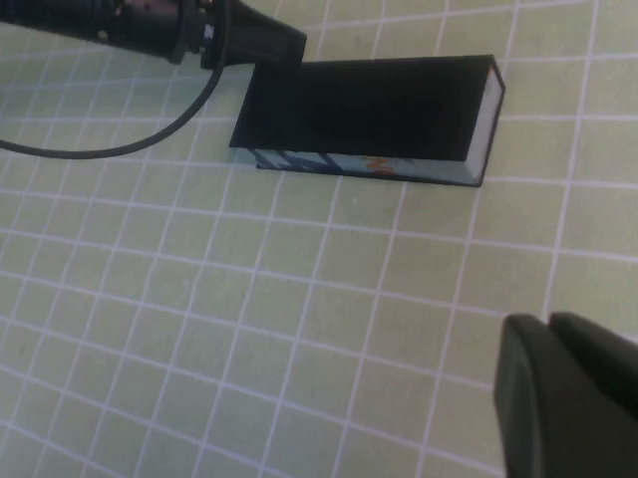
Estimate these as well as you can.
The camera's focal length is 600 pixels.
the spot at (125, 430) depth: 430 mm.
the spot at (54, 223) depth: 542 mm.
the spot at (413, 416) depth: 339 mm.
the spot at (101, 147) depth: 548 mm.
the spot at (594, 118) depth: 341 mm.
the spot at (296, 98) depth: 404 mm.
